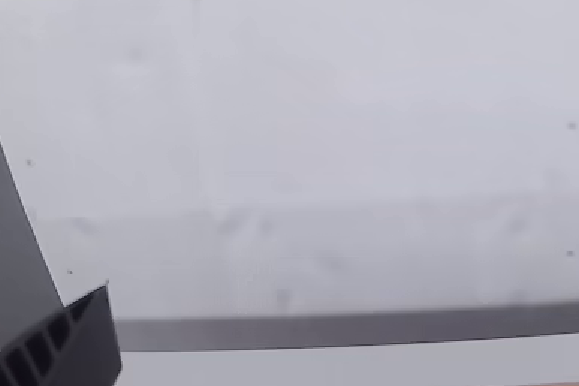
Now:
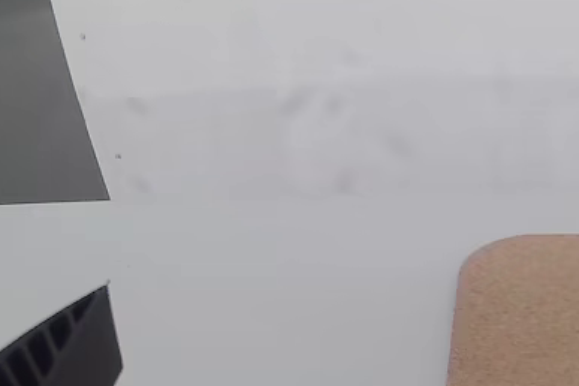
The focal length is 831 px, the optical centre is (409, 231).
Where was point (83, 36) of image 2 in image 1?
[28, 163]
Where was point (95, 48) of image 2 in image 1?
[40, 175]
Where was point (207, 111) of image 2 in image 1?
[149, 233]
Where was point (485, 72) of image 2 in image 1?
[408, 194]
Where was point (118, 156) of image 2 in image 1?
[68, 271]
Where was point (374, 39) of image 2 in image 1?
[302, 168]
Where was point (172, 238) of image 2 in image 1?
out of view
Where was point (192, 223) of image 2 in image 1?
[148, 380]
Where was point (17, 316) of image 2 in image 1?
out of view
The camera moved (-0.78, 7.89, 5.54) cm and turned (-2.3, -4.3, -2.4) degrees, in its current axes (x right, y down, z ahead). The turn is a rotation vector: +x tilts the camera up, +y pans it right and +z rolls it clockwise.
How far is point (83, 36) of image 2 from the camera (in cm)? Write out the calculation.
In image 1: (28, 163)
Lens distortion: too large to triangulate
Depth by eye: about 76.3 cm
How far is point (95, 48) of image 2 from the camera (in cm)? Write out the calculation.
In image 1: (40, 175)
Lens distortion: too large to triangulate
Depth by eye: about 77.2 cm
